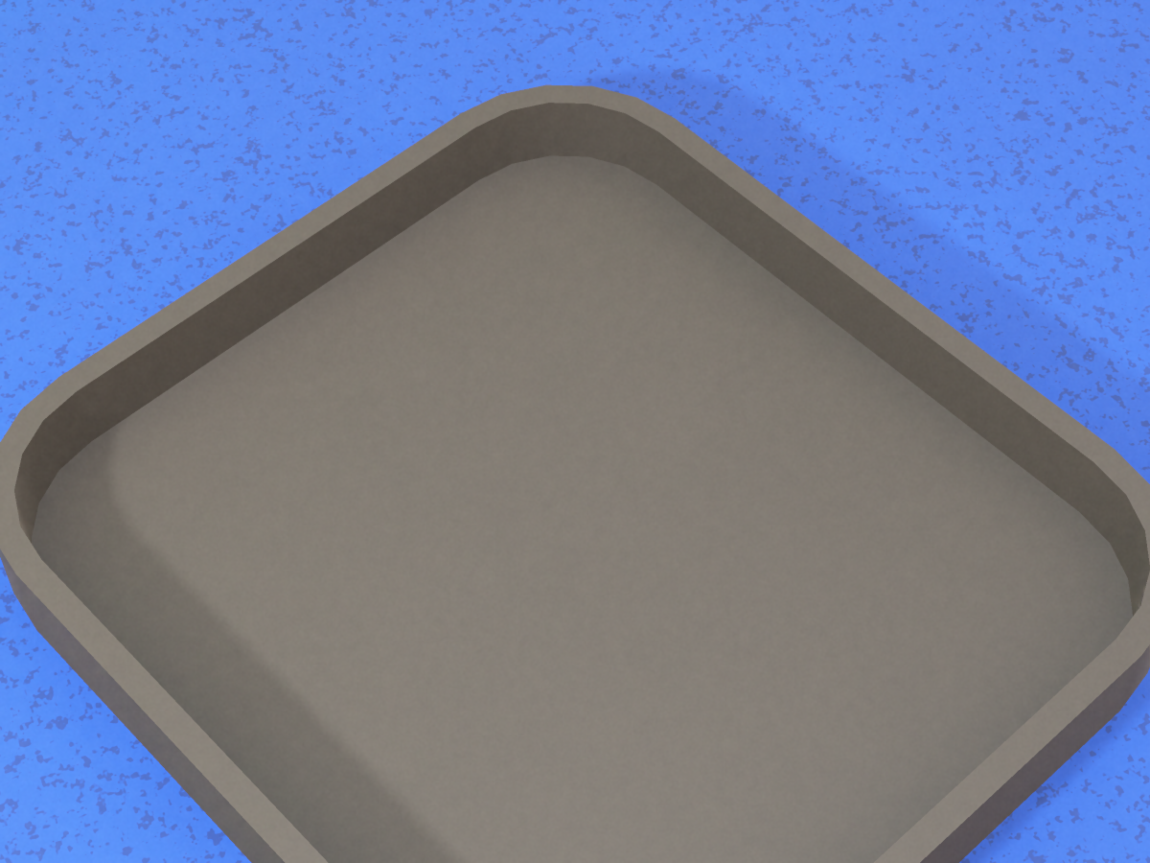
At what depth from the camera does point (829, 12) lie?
0.51 meters

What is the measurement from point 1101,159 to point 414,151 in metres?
0.15

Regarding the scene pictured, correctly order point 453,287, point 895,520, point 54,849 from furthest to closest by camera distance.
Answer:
point 453,287 > point 895,520 > point 54,849

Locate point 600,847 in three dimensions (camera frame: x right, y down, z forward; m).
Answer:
(0.004, 0.071, 0.386)

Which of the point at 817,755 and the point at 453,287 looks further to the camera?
the point at 453,287

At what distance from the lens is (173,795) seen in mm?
396

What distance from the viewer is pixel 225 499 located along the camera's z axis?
0.43 meters

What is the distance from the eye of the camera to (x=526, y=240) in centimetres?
46.8

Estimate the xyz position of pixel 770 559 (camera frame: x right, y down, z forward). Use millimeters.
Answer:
(36, 24, 421)

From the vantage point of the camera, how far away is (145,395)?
0.44 metres

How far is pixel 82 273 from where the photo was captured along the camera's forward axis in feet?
1.53

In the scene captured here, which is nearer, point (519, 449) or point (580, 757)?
point (580, 757)

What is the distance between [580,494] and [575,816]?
67mm

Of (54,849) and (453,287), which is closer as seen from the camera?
(54,849)

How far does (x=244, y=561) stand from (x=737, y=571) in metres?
0.09

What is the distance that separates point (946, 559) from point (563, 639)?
7.3cm

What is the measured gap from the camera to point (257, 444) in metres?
0.44

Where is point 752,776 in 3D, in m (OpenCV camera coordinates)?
(0.031, 0.060, 0.394)

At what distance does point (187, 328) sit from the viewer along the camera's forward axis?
1.435 feet

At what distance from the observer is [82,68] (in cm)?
50.2

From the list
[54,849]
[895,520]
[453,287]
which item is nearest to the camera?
[54,849]

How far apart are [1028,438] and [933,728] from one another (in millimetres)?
61

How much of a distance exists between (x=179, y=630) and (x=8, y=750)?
0.120ft
